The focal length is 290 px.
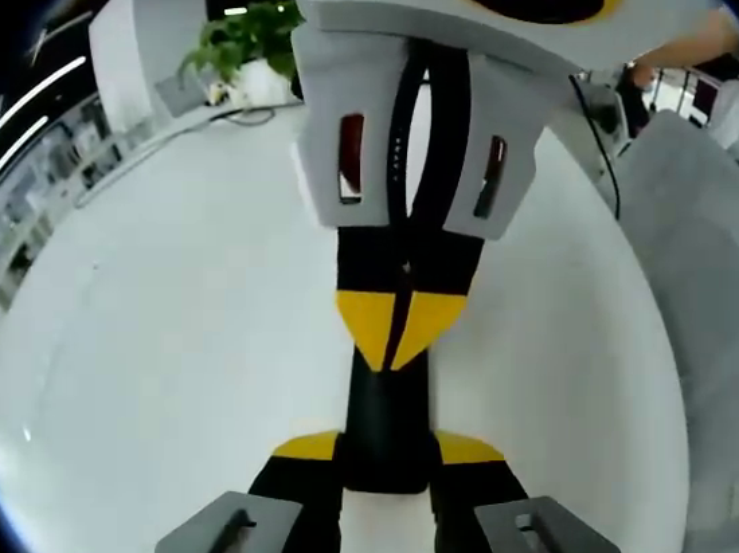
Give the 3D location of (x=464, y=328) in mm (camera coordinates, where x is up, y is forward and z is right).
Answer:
(-30, 159, 55)

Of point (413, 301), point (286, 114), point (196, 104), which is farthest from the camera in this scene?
point (196, 104)

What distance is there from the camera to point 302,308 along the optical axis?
0.583 feet

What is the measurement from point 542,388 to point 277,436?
0.145 meters

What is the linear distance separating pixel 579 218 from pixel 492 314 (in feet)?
0.543

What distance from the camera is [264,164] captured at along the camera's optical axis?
331 mm

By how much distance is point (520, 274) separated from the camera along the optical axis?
0.182m

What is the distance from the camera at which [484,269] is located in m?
0.187

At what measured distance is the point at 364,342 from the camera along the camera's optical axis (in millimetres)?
112

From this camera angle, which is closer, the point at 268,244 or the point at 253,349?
the point at 253,349

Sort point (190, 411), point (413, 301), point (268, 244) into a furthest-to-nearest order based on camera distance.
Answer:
point (268, 244)
point (190, 411)
point (413, 301)

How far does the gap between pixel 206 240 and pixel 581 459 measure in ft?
1.075

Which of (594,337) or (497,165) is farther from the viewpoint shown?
(594,337)

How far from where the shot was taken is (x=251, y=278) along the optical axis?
199 millimetres

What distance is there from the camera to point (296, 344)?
0.529 feet

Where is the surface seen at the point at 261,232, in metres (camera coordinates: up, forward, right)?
(0.038, 0.234, -0.094)

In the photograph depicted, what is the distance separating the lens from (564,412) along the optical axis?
4.57 inches

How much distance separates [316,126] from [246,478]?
157 millimetres

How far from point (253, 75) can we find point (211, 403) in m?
0.664

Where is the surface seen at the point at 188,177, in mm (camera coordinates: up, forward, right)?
(151, 352, -276)

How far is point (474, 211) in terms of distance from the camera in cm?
8.8

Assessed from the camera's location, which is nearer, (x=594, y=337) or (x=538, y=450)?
(x=538, y=450)

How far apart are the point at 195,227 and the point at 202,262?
0.065 meters
